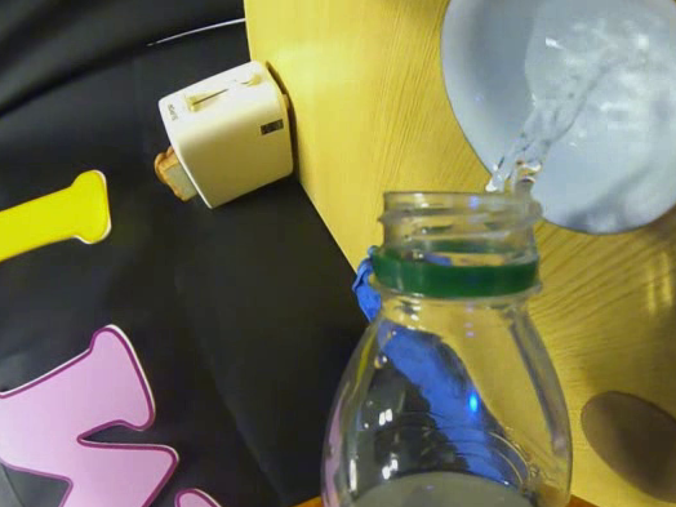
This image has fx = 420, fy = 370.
Given pixel (399, 132) and pixel (484, 467), the farther one from the lens is pixel (399, 132).
The image puts pixel (308, 190) at a depth of 24 in.
The depth of pixel (497, 381) is 3 in.
The z-distance from the camera to pixel (412, 434) is 3 in.
Pixel (173, 303) has a depth from the camera of 20 in.
Seen from the camera, pixel (369, 183) lies at a depth of 15 in.
As the crow flies, pixel (369, 183) to pixel (497, 381) is 13 in.
